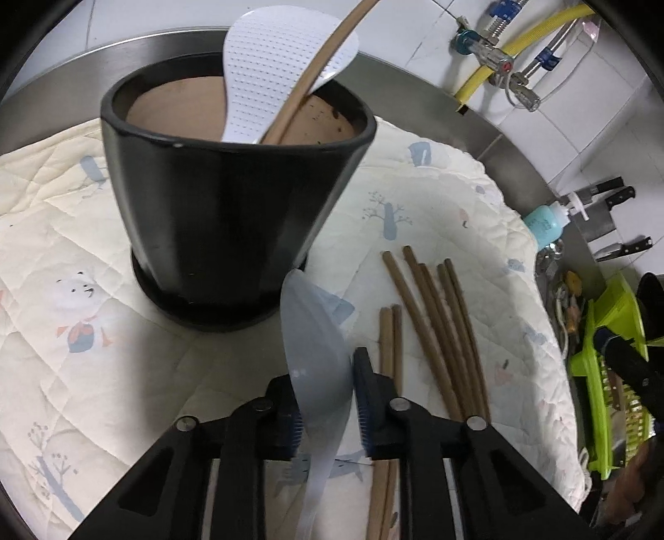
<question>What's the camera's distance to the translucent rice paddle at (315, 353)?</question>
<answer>0.094 metres</answer>
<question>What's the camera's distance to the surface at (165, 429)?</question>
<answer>0.094 metres</answer>
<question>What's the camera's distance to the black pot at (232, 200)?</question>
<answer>0.058 metres</answer>
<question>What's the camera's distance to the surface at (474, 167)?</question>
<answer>0.374 metres</answer>
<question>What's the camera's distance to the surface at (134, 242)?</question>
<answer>0.077 metres</answer>
